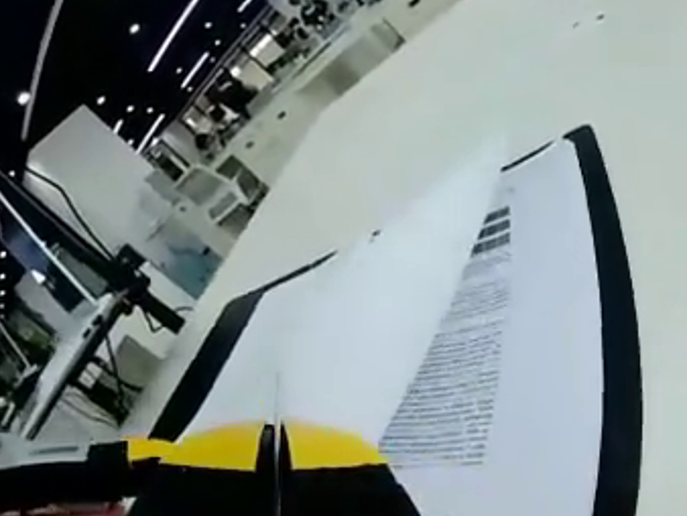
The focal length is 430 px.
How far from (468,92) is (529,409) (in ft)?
1.269

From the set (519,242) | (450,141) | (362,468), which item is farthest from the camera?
(450,141)

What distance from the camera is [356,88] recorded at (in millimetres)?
991

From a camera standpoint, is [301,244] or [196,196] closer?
[301,244]

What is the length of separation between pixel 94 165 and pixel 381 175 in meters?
4.631

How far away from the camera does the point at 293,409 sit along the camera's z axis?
27.5 centimetres

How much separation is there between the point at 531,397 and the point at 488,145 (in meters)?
0.239

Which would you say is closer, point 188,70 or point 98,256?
point 98,256

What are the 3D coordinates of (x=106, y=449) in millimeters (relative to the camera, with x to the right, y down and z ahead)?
(-117, 102, 181)

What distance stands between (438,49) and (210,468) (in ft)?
2.431

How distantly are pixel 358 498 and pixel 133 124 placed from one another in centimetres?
590.1

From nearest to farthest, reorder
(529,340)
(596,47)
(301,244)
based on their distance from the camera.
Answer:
(529,340)
(596,47)
(301,244)

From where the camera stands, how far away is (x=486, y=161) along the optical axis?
322 millimetres

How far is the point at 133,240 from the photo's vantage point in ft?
13.298

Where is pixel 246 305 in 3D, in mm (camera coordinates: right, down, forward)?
(-115, 58, 507)

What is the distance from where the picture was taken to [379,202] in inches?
17.02

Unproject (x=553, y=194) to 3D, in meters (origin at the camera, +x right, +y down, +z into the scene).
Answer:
(0.125, -0.035, 0.230)

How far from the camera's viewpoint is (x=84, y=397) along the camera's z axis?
60.40 inches

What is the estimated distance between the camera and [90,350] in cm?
51.6

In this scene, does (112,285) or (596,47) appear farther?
(112,285)

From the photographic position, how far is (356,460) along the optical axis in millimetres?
94

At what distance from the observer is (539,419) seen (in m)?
0.147

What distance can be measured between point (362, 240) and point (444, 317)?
16.7cm
